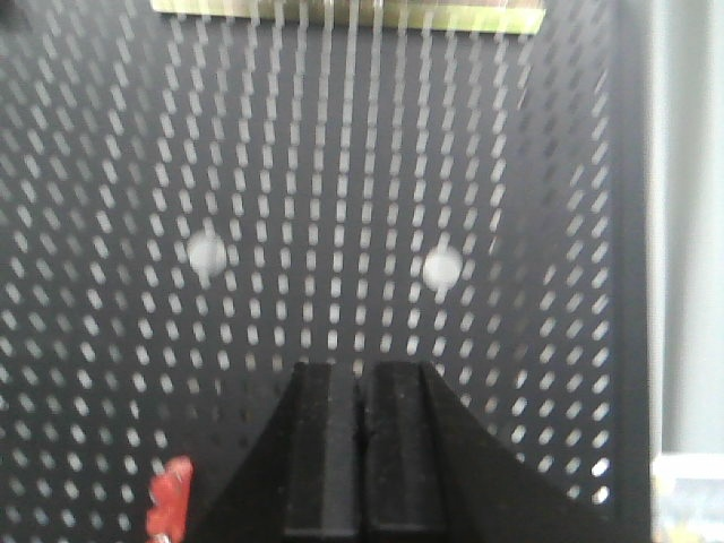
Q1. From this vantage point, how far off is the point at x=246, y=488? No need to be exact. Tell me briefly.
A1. About 7 centimeters.

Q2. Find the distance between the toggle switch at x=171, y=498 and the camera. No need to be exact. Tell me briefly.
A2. Close to 31 centimeters.

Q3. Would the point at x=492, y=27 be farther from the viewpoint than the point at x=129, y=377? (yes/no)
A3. Yes

